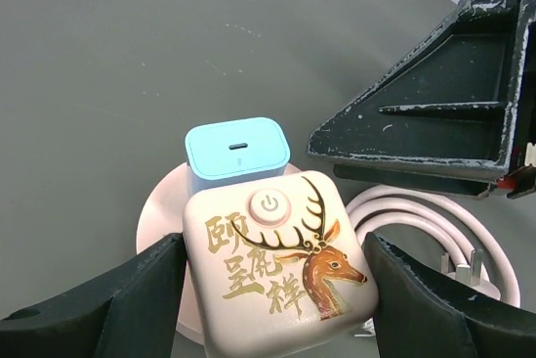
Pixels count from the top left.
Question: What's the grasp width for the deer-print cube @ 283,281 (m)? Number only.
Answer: 0.053

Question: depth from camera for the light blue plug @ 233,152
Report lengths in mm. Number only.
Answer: 148

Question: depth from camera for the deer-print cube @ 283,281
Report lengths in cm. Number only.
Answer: 11.3

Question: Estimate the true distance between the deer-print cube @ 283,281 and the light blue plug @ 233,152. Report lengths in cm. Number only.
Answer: 5.7

